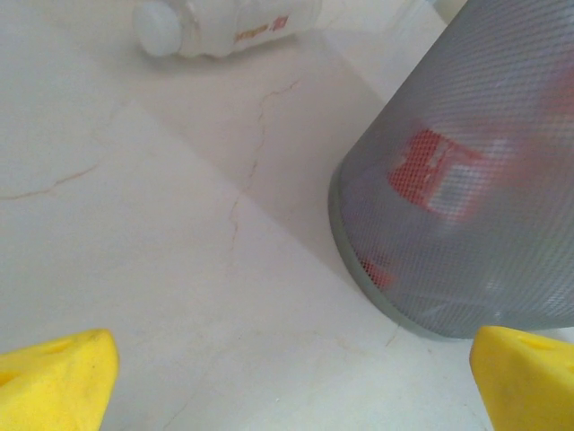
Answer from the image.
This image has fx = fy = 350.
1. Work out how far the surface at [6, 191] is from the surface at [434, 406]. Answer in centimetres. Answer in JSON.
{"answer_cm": 32.8}
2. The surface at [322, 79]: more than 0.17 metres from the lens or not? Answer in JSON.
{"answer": true}
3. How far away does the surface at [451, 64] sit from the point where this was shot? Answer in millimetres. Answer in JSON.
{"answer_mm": 203}
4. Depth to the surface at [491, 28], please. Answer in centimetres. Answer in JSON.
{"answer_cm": 17.7}
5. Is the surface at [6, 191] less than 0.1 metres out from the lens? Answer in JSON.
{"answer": false}
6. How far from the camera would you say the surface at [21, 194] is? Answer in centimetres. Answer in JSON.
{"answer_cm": 21.6}
